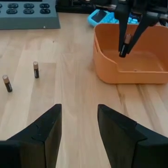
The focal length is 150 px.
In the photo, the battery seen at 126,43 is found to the right of the gripper.
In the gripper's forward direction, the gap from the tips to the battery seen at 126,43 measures 0.222 metres.
